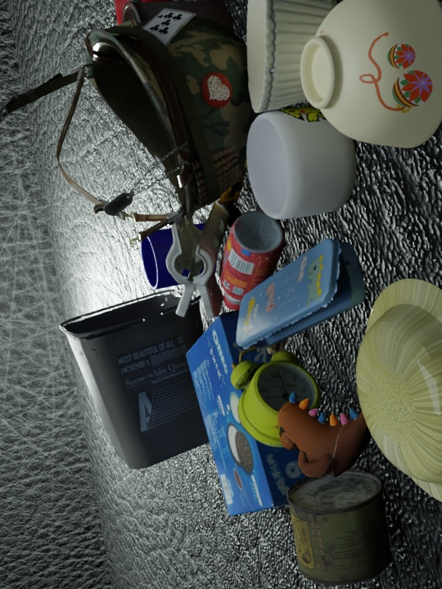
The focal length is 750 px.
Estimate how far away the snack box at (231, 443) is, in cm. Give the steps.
Edges: (231, 312), (283, 506)
Actual span ≈ 25.8 cm
Span in the image = √((283 - 231)² + (506 - 312)²) = 201 px
Depth = focal length × actual span / span in the image = 750 × 25.8 / 201 = 96.3 cm
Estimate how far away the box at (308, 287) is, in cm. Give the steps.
Edges: (236, 328), (361, 270)
Actual span ≈ 13.5 cm
Span in the image = √((361 - 236)² + (328 - 270)²) = 138 px
Depth = focal length × actual span / span in the image = 750 × 13.5 / 138 = 73.4 cm
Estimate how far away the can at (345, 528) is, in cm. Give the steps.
Edges: (346, 471), (346, 584)
Actual span ≈ 10.6 cm
Span in the image = 584 - 471 = 113 px
Depth = focal length × actual span / span in the image = 750 × 10.6 / 113 = 70.4 cm
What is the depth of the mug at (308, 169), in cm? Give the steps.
Edges: (299, 105), (299, 218)
Actual span ≈ 10.0 cm
Span in the image = 218 - 105 = 113 px
Depth = focal length × actual span / span in the image = 750 × 10.0 / 113 = 66.4 cm
